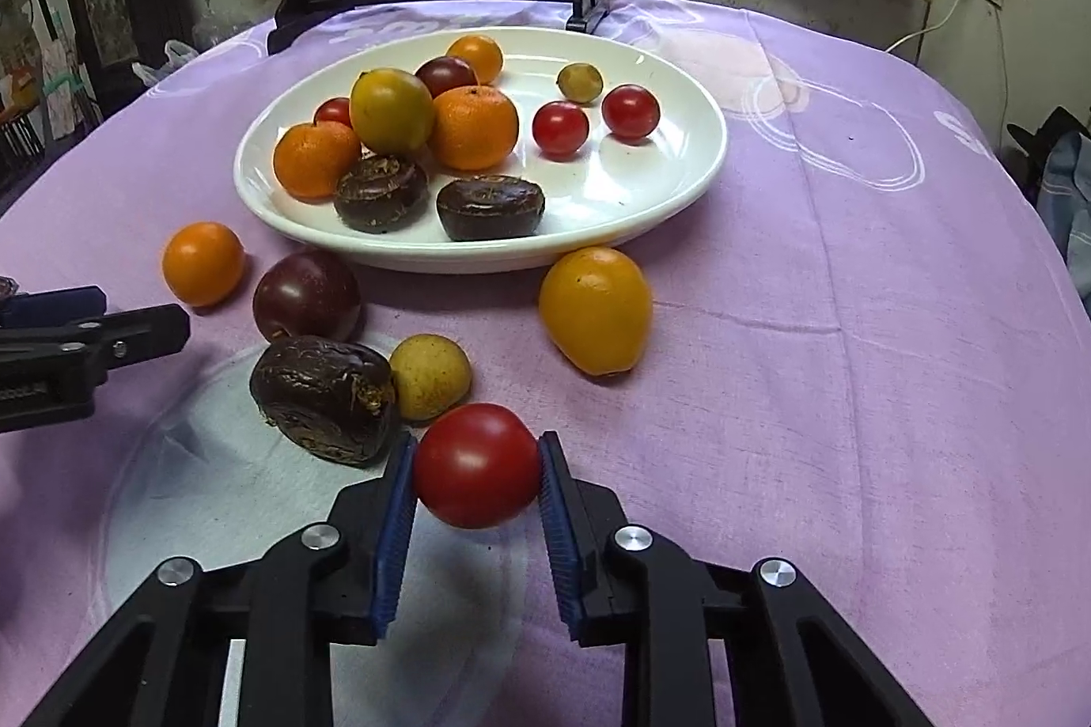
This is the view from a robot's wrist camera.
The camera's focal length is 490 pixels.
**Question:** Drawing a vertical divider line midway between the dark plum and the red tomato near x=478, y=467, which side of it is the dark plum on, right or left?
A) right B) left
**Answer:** B

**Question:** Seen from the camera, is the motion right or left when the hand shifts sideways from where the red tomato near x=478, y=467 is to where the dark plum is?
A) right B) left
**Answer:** B

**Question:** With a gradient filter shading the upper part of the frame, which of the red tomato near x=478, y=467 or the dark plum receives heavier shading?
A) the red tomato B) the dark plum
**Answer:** B

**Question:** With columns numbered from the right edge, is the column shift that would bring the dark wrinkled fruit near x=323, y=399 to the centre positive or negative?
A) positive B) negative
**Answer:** B

